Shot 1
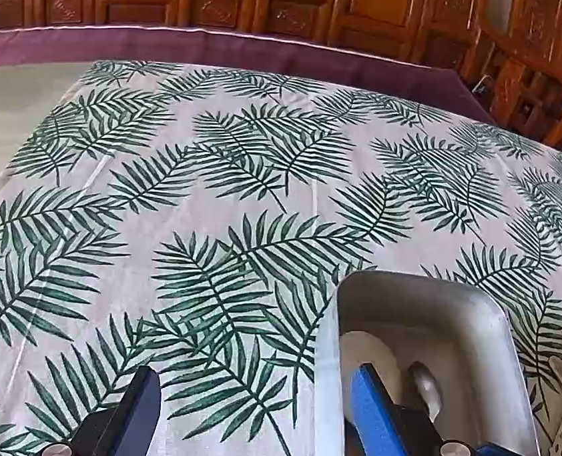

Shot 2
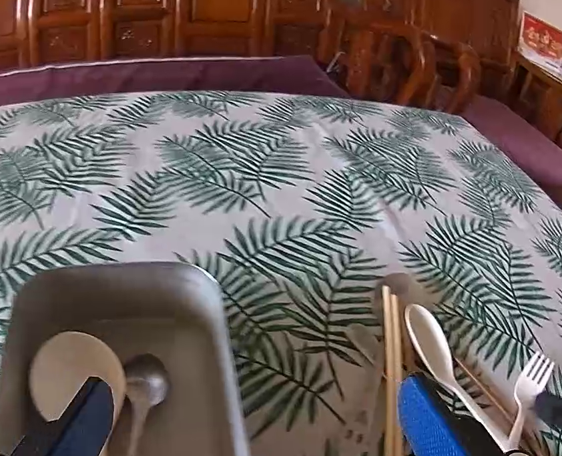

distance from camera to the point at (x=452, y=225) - 17 inches.
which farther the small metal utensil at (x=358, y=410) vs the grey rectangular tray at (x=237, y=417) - The small metal utensil.
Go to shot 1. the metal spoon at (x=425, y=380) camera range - 10 inches.
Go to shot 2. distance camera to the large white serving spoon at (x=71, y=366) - 8 inches.
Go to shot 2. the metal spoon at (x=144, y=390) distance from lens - 9 inches.
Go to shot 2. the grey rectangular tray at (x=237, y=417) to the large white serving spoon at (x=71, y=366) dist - 4 inches.
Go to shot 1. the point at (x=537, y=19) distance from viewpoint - 42 inches.
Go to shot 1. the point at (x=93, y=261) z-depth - 11 inches.
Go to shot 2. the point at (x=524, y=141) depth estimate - 41 inches.
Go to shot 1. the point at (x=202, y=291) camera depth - 11 inches.
